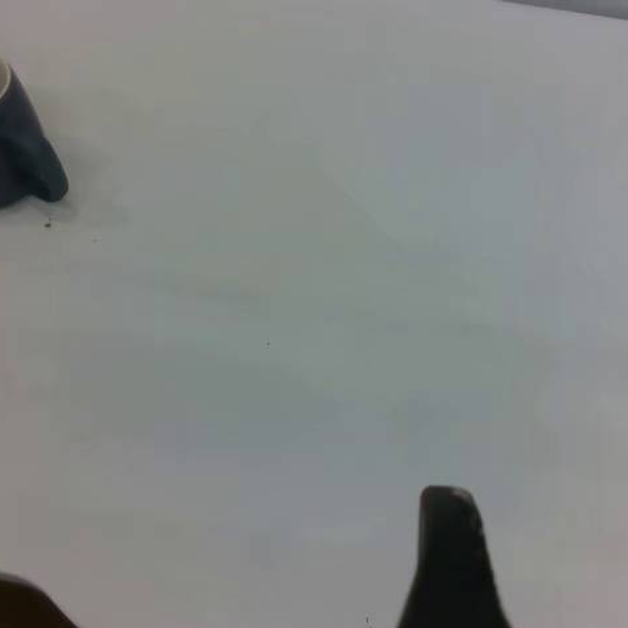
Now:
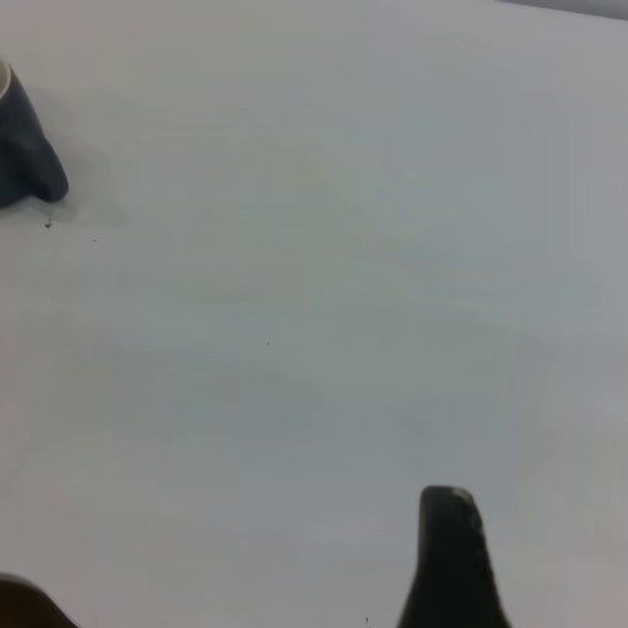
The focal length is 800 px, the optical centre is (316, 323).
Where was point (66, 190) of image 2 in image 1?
[66, 190]
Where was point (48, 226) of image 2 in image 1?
[48, 225]
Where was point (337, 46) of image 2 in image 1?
[337, 45]
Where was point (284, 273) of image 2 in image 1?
[284, 273]
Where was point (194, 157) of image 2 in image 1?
[194, 157]
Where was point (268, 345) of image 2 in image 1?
[268, 344]
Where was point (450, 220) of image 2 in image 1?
[450, 220]
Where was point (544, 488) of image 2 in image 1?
[544, 488]
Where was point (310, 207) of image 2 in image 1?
[310, 207]
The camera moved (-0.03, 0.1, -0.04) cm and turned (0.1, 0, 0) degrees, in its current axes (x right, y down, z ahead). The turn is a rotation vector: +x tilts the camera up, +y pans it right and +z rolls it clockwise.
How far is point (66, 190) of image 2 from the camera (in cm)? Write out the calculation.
Same point in image 1: (66, 190)
Lens distortion: small
Corrected for the turn = (66, 190) rotated by (-0.1, 0, 0) degrees = (66, 191)
Shift in y = 191 - 190 = 1 px, too small to triangulate
Depth: about 58.4 cm
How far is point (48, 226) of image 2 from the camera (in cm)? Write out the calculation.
Same point in image 1: (48, 225)
Lens distortion: small
Corrected for the turn = (48, 225) rotated by (-0.1, 0, 0) degrees = (48, 226)
Shift in x = 48 - 48 = 0 px, too small to triangulate
Depth: about 58.1 cm
